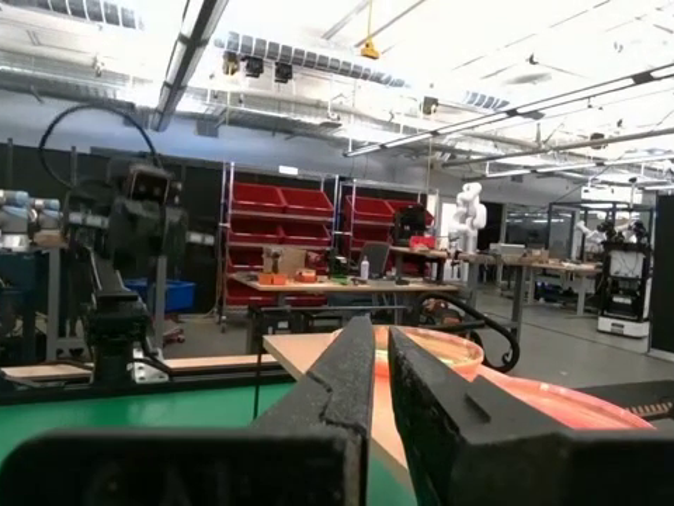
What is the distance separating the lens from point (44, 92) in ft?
14.477

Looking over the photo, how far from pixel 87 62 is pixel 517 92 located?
403.1cm

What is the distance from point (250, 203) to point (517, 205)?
3.298 meters

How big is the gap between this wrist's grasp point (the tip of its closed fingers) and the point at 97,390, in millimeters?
693

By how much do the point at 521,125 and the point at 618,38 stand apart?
1524 mm

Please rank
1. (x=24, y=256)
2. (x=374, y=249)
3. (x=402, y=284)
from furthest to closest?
(x=374, y=249)
(x=402, y=284)
(x=24, y=256)

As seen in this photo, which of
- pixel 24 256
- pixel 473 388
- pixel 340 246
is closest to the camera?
pixel 473 388

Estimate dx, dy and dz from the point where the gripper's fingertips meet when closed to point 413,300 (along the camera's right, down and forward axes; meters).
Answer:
(0.603, 0.358, 3.551)

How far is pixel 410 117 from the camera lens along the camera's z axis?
5.146 m

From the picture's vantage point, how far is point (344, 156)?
5.449 m

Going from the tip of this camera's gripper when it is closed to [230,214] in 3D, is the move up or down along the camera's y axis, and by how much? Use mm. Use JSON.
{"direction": "up", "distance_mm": 381}

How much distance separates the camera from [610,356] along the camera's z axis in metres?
4.356

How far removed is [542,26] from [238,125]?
317.2 centimetres

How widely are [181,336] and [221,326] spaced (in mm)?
482

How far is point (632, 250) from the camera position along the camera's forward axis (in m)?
5.195

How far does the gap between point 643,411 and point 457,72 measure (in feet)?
10.866

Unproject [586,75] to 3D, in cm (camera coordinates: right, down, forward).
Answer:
(242.7, -173.2, 443.7)

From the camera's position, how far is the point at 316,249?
176.88 inches

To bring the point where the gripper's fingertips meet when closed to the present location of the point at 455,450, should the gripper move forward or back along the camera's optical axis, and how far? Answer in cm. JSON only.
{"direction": "back", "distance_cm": 4.8}

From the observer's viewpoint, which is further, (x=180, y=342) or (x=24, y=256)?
(x=180, y=342)

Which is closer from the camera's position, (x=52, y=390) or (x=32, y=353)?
(x=52, y=390)

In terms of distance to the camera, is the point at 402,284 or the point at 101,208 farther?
the point at 402,284

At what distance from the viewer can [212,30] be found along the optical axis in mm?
2741

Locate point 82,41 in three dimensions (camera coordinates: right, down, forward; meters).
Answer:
(-2.113, -1.751, 3.699)

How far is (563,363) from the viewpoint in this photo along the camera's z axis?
4032 mm

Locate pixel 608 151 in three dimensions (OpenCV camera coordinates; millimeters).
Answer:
(3269, -1226, 5488)

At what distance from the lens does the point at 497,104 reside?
4.679 meters
